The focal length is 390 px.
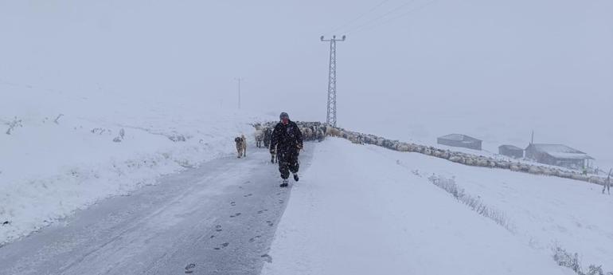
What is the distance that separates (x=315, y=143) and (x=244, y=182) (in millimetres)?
12346

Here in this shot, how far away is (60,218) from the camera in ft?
21.5

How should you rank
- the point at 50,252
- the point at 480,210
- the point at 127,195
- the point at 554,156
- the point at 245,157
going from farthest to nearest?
1. the point at 554,156
2. the point at 245,157
3. the point at 480,210
4. the point at 127,195
5. the point at 50,252

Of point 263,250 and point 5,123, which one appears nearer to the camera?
point 263,250

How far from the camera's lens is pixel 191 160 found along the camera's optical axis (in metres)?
13.6

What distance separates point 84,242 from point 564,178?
1315 inches

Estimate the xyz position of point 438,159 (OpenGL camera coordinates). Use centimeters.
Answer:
(1003, -164, -2973)

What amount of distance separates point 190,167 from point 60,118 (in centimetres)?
644

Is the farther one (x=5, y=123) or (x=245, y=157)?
(x=245, y=157)

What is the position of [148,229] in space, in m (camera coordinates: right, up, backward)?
(-2.44, -1.42, -6.03)

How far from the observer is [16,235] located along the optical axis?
18.4 feet

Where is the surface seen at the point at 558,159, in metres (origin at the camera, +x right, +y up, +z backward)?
(41.64, -3.68, -64.56)

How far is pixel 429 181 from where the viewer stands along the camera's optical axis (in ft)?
43.2

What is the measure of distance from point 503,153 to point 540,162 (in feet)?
37.4

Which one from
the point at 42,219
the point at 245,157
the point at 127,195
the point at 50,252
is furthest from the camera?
the point at 245,157

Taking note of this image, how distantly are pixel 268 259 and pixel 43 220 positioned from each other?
13.1ft

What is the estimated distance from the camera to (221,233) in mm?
5898

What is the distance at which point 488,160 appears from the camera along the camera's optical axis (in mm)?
31984

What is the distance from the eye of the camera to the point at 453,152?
3609 cm

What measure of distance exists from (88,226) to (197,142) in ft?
37.9

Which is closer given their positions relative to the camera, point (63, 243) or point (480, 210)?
point (63, 243)

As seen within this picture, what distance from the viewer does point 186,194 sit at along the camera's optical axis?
8.47m

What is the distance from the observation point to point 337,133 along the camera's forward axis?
95.9 feet
